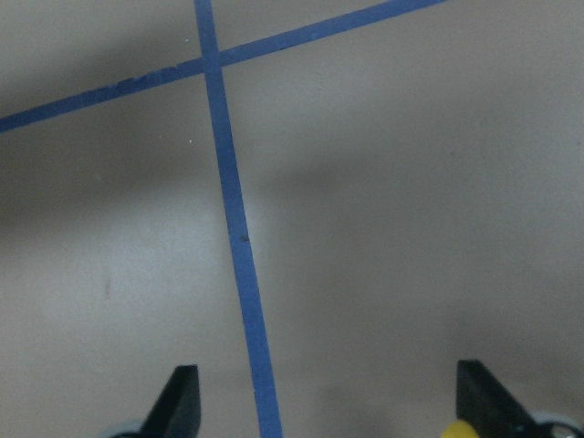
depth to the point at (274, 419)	0.187 m
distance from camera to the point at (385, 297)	0.188 m
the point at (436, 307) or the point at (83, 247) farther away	the point at (83, 247)
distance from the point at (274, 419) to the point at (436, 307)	0.086 m
